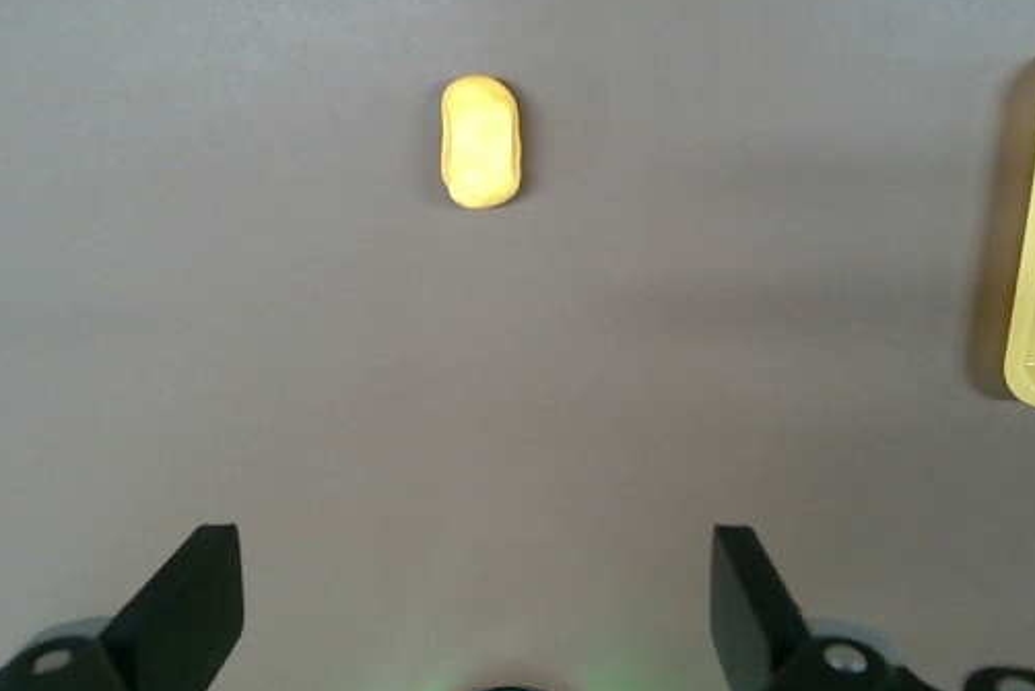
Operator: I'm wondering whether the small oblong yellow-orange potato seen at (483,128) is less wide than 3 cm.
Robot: Nope
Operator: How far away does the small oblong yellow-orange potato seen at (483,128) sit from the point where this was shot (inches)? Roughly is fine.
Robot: 21
